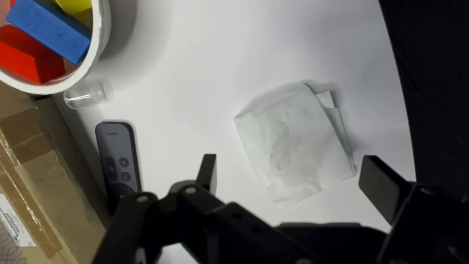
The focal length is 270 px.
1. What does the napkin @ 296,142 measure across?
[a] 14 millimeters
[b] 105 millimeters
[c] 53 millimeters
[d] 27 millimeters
[b]
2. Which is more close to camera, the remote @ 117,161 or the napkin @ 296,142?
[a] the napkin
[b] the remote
[a]
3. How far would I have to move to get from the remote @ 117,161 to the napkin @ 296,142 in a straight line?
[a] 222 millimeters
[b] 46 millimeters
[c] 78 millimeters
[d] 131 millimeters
[a]
